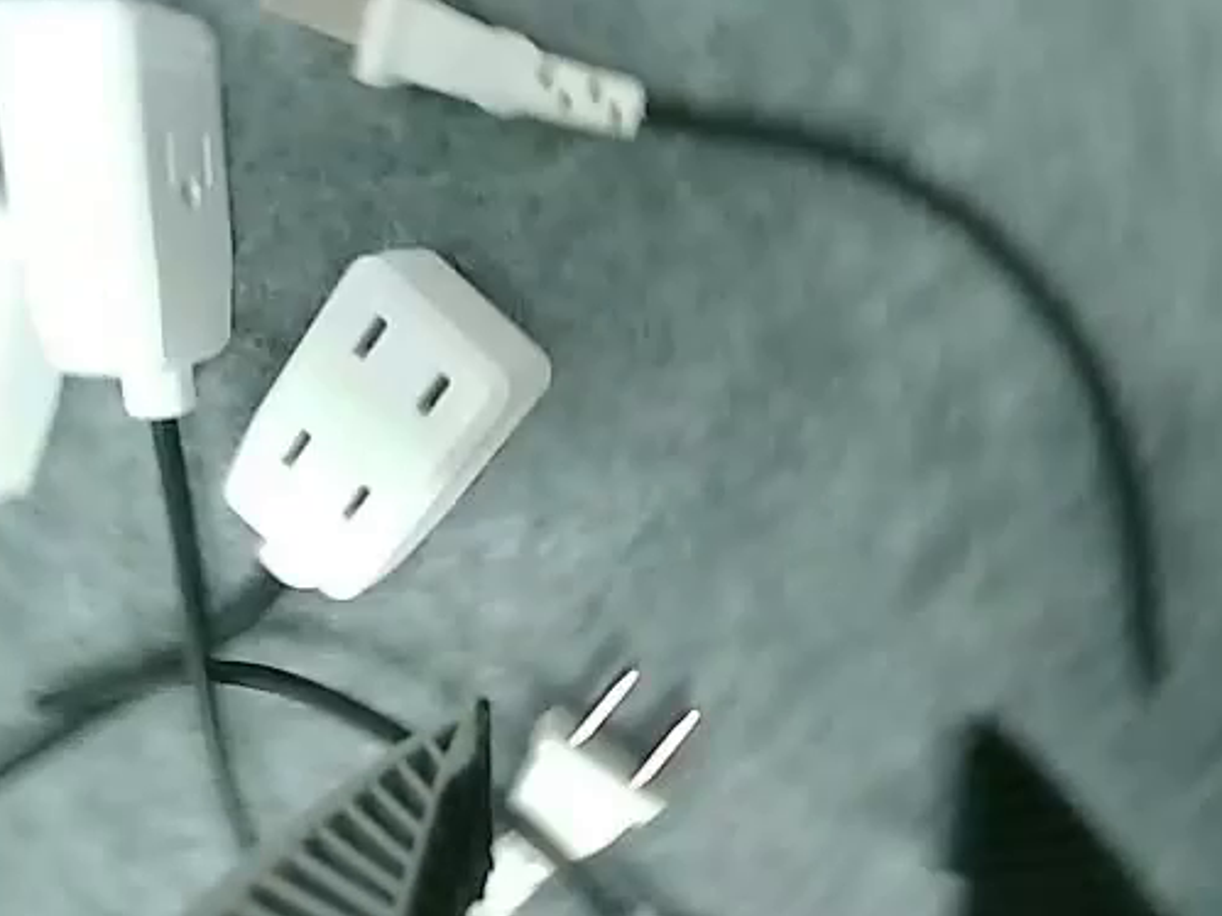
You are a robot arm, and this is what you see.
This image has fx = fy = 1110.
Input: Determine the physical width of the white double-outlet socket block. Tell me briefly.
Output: roughly 30 millimetres
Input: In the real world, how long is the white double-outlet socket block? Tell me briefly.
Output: Maybe 51 millimetres.
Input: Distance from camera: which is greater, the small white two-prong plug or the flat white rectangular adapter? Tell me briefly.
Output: The small white two-prong plug is deeper.
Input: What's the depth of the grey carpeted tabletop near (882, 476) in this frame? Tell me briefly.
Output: I'd say 158 millimetres.
